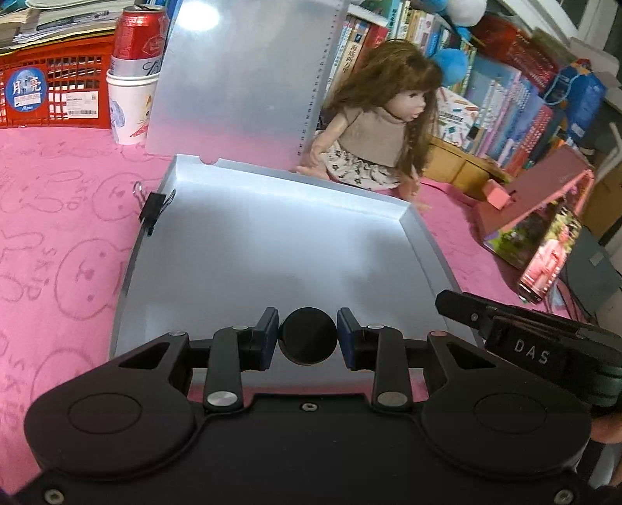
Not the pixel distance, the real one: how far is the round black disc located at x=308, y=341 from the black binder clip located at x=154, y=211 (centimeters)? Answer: Roughly 16.4 cm.
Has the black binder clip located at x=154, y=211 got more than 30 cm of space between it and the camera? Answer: No.
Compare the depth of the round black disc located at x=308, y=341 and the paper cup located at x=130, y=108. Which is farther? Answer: The paper cup.
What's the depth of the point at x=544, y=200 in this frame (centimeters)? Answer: Roughly 35.2 cm.
